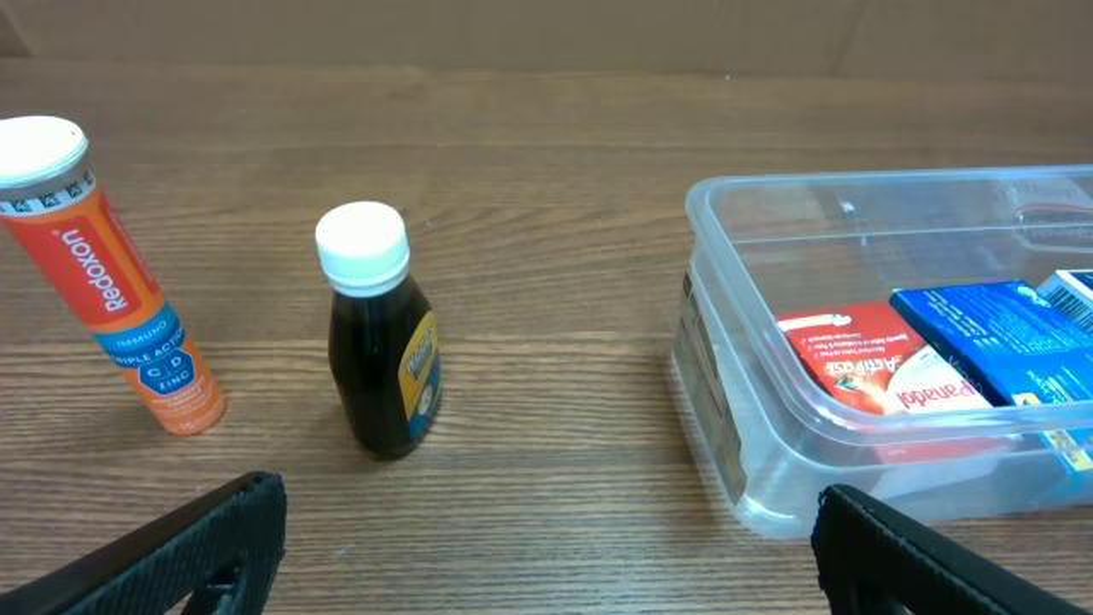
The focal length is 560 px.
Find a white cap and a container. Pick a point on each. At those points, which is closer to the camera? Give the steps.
White cap: at (359, 229), depth ≈ 18.5 cm
Container: at (813, 241), depth ≈ 27.7 cm
Depths: 18.5 < 27.7
Answer: white cap
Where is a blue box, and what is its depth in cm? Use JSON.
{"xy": [1011, 342], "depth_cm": 26.8}
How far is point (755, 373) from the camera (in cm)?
19.4
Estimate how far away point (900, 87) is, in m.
0.583
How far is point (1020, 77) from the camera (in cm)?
60.6
